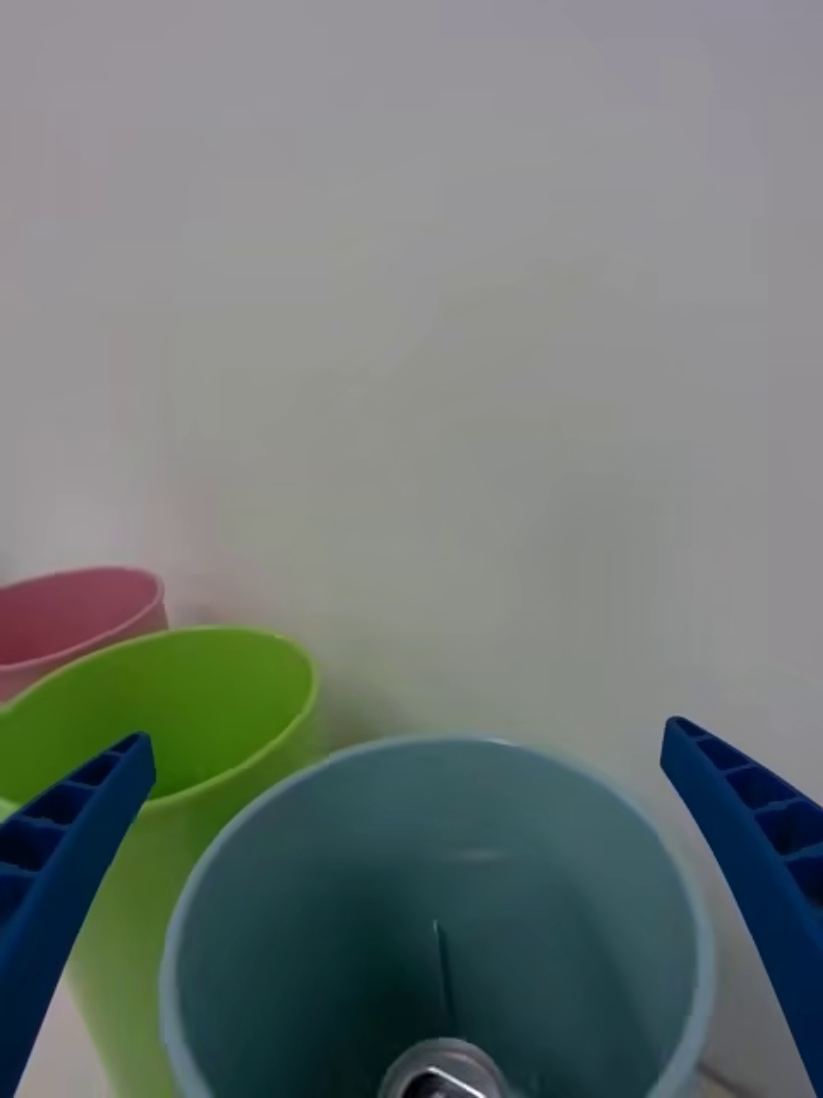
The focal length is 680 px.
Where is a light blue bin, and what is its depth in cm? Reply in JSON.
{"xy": [438, 911], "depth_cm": 29.8}
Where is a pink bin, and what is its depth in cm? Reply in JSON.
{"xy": [71, 618], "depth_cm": 53.8}
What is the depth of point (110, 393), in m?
0.51
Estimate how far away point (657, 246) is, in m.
0.24
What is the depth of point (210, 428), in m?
0.45
